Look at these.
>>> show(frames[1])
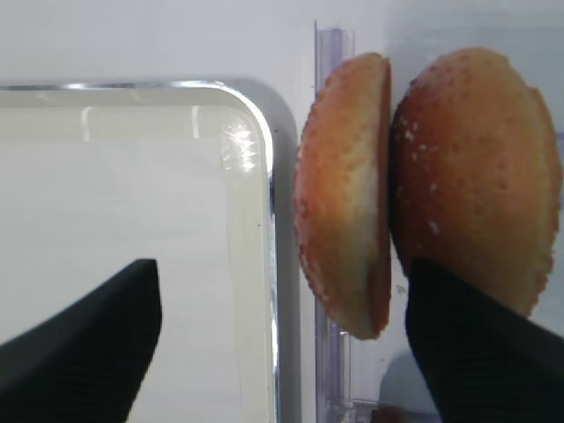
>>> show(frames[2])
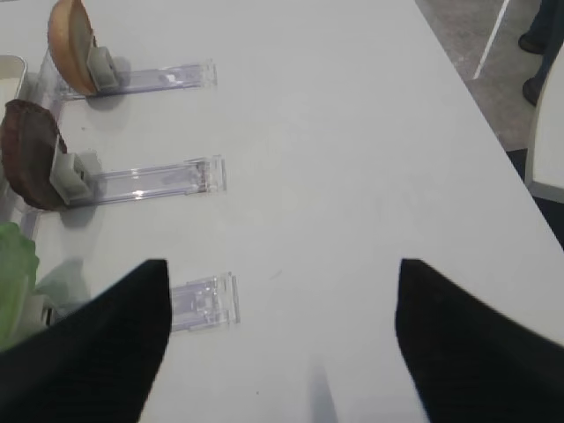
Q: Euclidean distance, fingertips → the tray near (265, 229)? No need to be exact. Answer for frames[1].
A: approx. 4 inches
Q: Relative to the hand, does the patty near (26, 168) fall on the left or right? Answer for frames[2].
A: left
